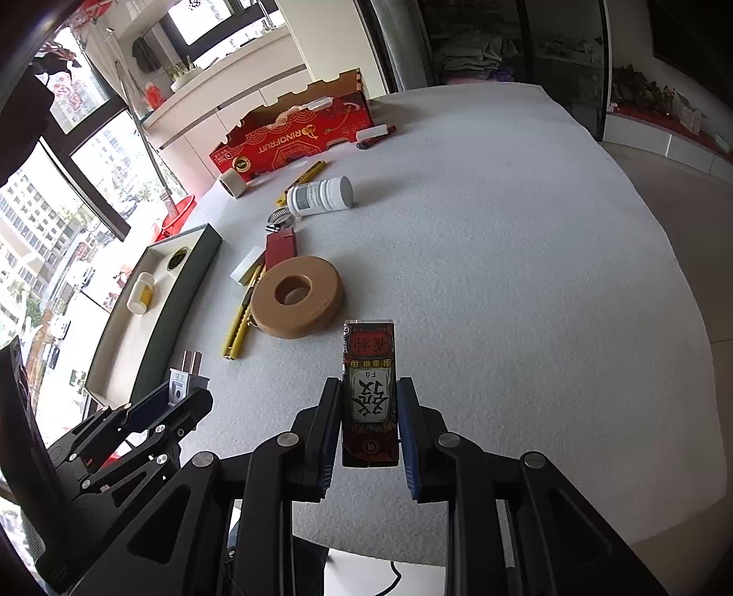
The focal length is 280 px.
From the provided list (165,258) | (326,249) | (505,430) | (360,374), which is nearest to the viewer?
(360,374)

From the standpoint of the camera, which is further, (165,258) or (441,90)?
(441,90)

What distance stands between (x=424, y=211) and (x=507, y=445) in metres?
0.23

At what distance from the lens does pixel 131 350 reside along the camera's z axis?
0.31 m

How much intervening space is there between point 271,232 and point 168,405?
0.778 ft

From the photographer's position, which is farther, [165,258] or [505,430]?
[165,258]

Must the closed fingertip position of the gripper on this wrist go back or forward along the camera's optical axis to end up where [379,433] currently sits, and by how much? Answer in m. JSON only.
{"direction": "back", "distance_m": 0.021}

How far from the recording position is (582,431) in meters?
0.14

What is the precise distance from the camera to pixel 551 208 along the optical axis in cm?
23.0

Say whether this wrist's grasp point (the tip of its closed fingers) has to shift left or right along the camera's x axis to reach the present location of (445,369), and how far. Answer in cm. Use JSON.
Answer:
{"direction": "right", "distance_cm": 5.1}

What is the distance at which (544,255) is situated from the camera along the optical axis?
0.685 ft

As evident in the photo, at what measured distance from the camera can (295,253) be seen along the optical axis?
28.9 cm

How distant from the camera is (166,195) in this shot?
1235 millimetres

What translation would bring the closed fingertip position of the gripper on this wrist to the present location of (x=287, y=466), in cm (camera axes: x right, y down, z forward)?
(-2.4, 0.7, -6.0)

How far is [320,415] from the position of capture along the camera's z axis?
0.295 ft

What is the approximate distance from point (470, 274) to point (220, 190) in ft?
1.73

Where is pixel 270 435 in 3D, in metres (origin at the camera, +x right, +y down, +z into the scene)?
(-0.078, 0.096, 0.199)

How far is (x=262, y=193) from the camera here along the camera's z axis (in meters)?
0.41

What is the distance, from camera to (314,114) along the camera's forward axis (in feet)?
1.18

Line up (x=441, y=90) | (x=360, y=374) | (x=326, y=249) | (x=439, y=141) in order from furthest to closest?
(x=441, y=90), (x=439, y=141), (x=326, y=249), (x=360, y=374)

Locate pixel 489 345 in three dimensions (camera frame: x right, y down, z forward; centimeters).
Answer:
(8.5, 2.3, 18.8)

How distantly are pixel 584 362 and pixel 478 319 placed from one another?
0.09 m

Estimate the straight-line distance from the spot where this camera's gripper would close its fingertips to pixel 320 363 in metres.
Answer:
0.10

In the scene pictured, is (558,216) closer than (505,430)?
No

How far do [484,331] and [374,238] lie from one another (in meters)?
0.14

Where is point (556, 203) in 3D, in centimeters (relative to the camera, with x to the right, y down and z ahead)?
(19.4, -11.5, 23.1)

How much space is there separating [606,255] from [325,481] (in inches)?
10.94
